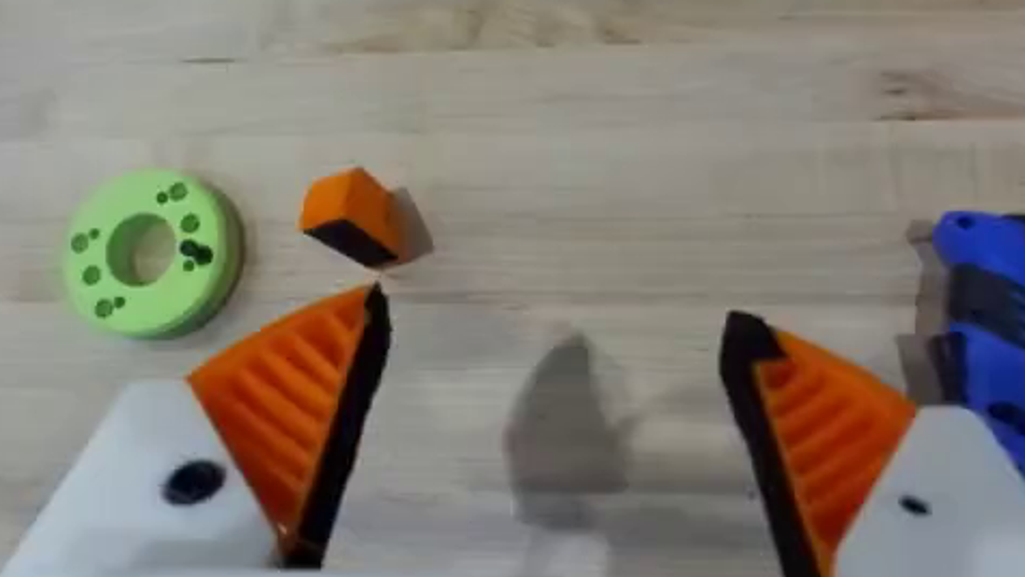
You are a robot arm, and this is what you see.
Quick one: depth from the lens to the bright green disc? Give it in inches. Roughly 15.5 in.
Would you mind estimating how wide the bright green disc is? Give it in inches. Roughly 3.6 in.
